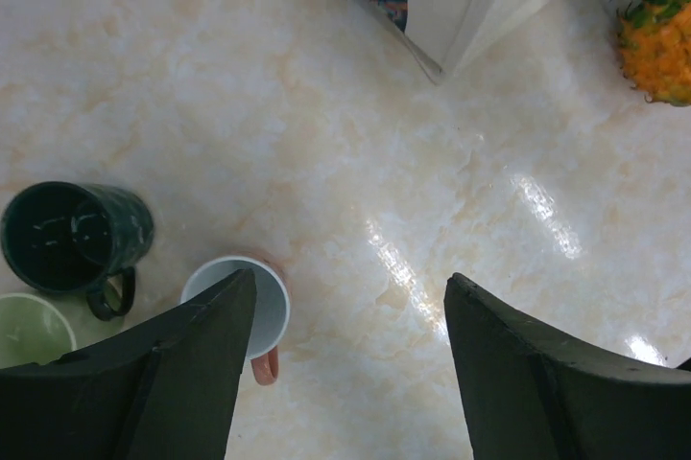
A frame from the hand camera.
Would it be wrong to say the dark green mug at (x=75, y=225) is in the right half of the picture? Yes.
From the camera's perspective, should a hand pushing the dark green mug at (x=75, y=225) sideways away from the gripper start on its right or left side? Right.
